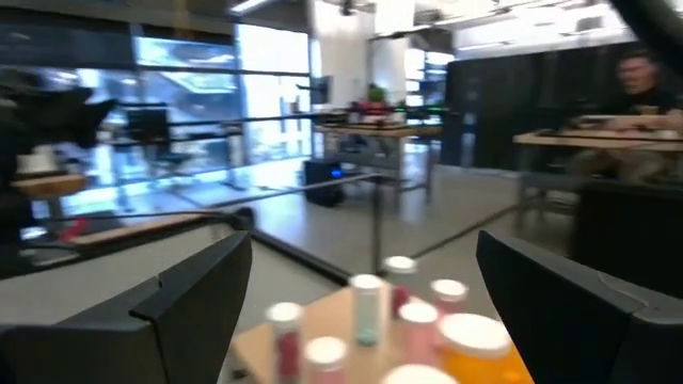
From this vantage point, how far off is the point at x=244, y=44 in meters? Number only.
4.5
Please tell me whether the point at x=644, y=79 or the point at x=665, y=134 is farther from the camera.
point at x=644, y=79
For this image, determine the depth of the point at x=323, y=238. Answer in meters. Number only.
2.9
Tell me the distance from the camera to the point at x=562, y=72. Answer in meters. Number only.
3.1
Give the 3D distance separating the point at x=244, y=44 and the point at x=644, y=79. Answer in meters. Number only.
4.1
